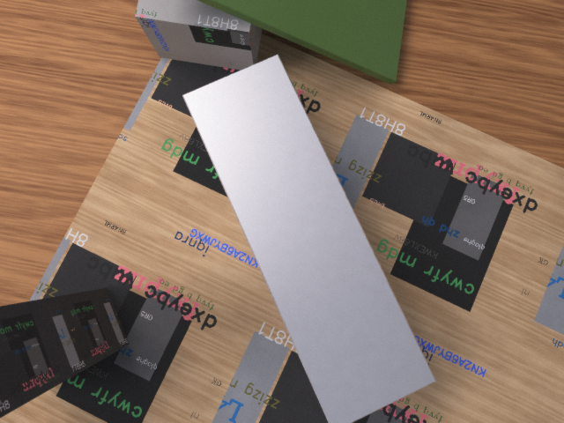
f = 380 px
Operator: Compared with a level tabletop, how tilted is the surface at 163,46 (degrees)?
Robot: 90°
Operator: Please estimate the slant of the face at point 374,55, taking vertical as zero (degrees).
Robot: 64°
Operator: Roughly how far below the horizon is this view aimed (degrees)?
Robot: 83°
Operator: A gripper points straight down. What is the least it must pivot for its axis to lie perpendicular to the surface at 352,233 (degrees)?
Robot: 0°
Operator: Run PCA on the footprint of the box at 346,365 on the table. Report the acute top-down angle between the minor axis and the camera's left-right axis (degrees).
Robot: 25°
